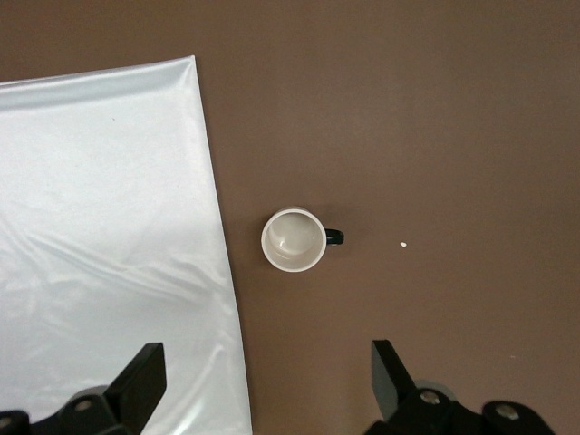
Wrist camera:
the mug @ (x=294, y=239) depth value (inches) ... 24
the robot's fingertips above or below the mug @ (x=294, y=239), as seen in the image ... below
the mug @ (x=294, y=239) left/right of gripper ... right
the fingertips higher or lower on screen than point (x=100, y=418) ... higher
